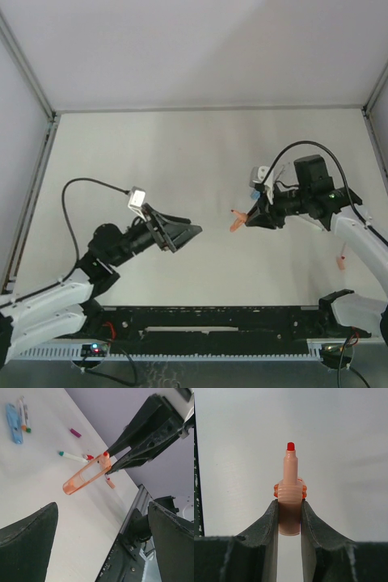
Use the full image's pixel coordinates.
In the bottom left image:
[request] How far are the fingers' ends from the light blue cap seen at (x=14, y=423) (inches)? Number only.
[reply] 13.7
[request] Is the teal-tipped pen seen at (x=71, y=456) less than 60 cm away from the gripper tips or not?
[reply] yes
